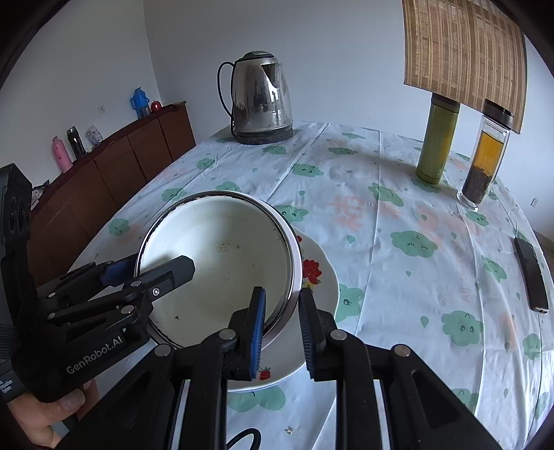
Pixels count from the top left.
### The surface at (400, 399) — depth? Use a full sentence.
Relative to the camera, the surface at (400, 399) sits at a depth of 0.044 meters.

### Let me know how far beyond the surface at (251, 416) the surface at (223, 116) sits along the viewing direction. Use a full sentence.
From the camera, the surface at (223, 116) is more distant than the surface at (251, 416) by 1.731 meters.

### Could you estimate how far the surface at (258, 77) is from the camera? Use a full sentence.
From the viewpoint of this photo, the surface at (258, 77) is 0.394 meters away.

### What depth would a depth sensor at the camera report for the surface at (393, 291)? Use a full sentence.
In camera coordinates, the surface at (393, 291) has a depth of 0.205 meters.

